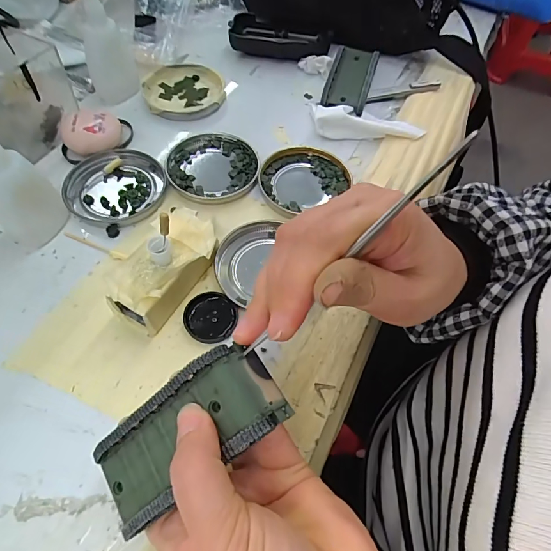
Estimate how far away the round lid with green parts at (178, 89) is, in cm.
38.2
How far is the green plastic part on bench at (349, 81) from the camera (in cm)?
39.7
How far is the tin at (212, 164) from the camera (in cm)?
33.2
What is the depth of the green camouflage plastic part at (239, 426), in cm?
17.3
